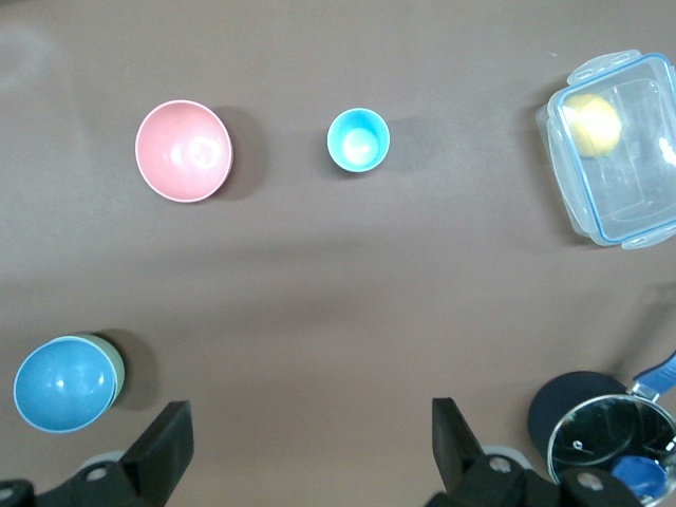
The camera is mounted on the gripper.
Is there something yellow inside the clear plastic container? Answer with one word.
Yes
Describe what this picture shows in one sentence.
A robot gripper is above a plain grey-brown surface holding a few colourful bowls and a cup, a clear lidded container with a yellow item inside, and a dark pot with a glass lid and a blue handle.
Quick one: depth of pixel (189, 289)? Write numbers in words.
sixty-three centimetres
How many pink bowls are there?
One pink bowl.
